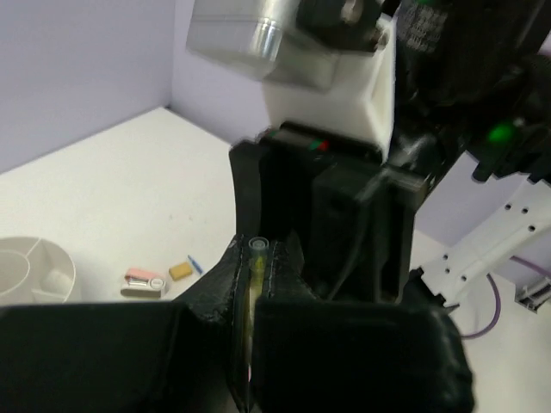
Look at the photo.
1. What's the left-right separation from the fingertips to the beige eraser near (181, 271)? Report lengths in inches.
Left 6 inches.
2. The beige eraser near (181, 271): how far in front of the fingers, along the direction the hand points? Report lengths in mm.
~192 millimeters.
